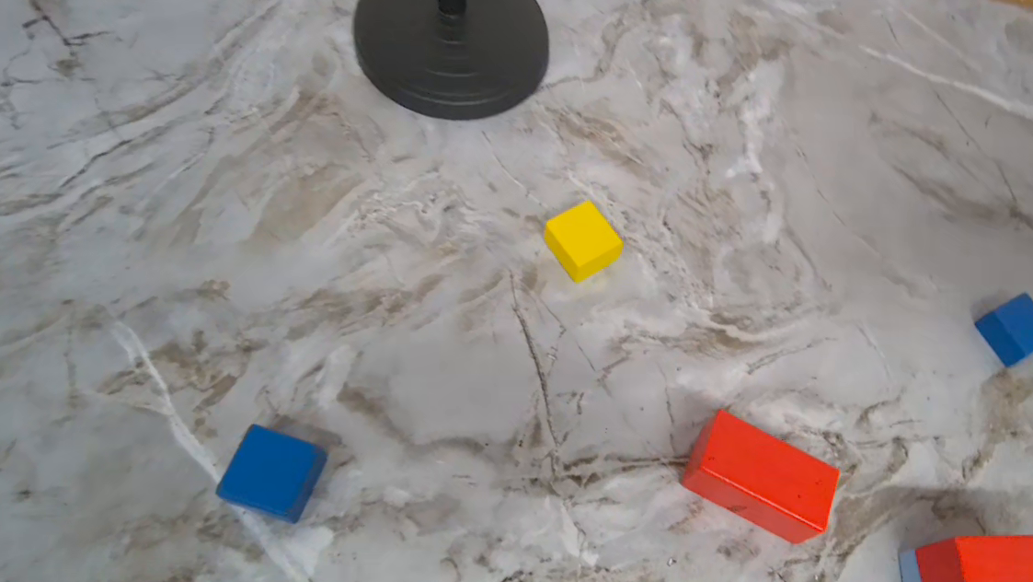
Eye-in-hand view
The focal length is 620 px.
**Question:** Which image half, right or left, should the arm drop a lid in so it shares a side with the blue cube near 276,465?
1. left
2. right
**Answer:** 1

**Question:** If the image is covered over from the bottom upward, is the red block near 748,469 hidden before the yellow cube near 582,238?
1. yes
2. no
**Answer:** 1

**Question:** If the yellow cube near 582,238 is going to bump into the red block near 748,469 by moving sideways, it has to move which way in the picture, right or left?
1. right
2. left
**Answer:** 1

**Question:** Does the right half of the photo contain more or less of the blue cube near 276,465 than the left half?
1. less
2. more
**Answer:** 1

